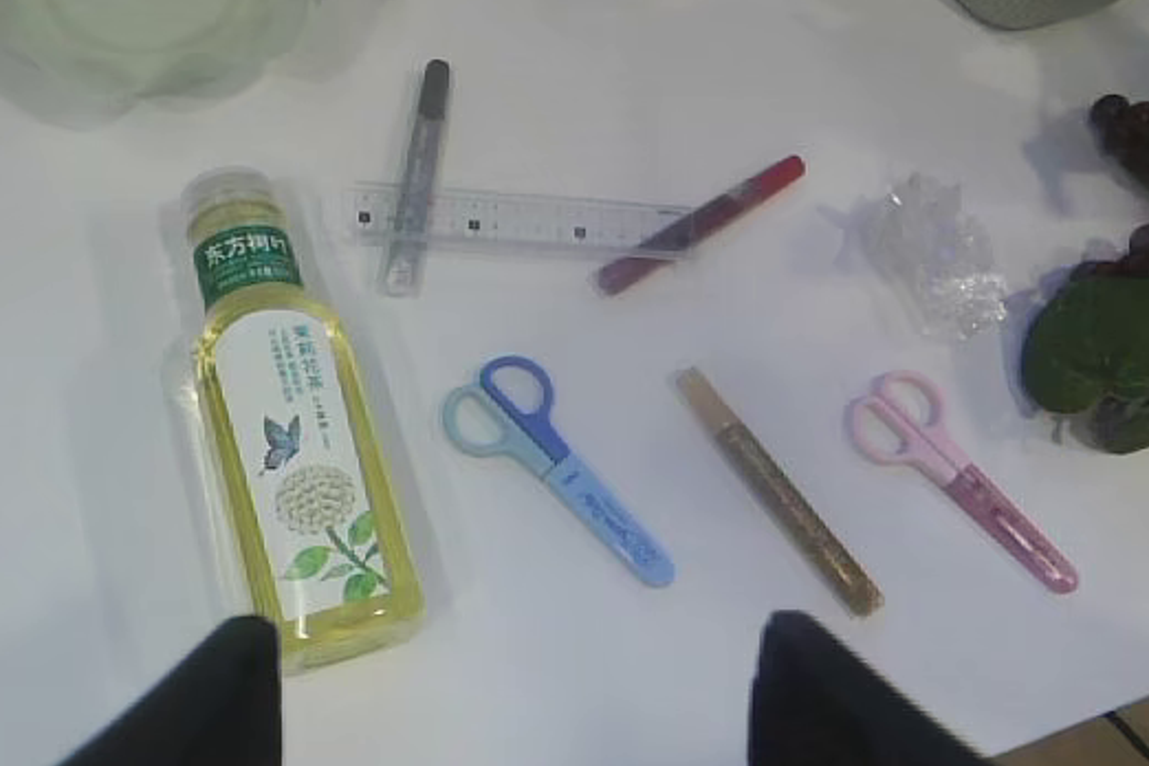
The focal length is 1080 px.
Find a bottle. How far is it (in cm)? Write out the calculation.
Location: (329, 566)
Endpoints: (209, 435), (362, 392)
Apparent size = √((362 - 209)² + (435 - 392)²) = 159 px
True size ≈ 5.8 cm
Depth = focal length · true size / apparent size = 1080 · 5.8 / 159 = 39.4 cm
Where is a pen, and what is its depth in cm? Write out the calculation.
Location: (784, 500)
Endpoints: (680, 373), (873, 611)
Apparent size = √((873 - 680)² + (611 - 373)²) = 306 px
True size ≈ 13.0 cm
Depth = focal length · true size / apparent size = 1080 · 13.0 / 306 = 45.9 cm
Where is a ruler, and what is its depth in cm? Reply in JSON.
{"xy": [485, 221], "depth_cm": 50.9}
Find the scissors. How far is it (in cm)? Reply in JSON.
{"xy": [925, 450], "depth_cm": 49.5}
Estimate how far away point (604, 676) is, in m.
0.439
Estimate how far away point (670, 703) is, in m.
0.439
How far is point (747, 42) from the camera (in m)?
0.580
